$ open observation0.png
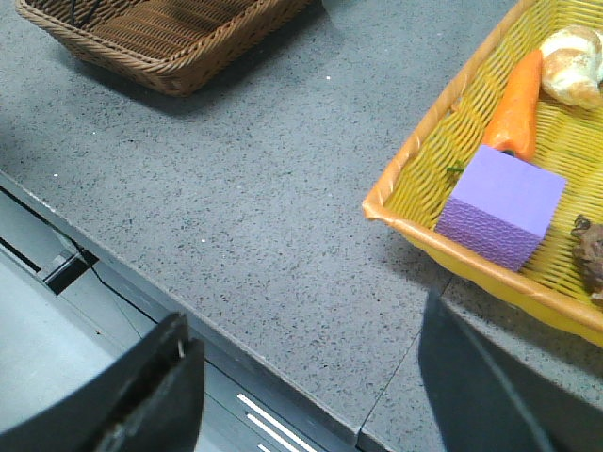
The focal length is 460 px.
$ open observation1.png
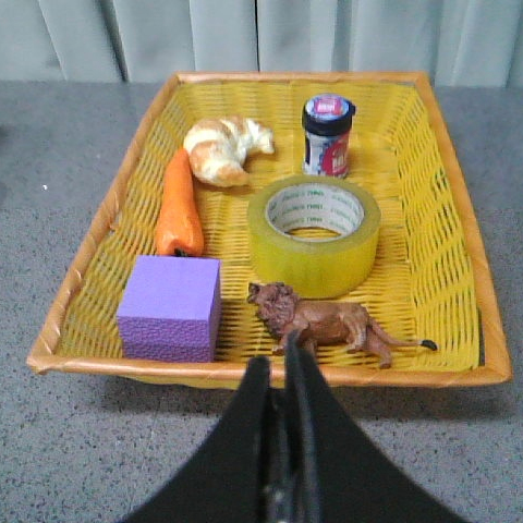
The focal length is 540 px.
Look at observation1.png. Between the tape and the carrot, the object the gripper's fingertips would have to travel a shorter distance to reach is the tape.
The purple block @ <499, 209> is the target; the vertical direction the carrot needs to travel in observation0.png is down.
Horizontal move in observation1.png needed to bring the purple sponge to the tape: right.
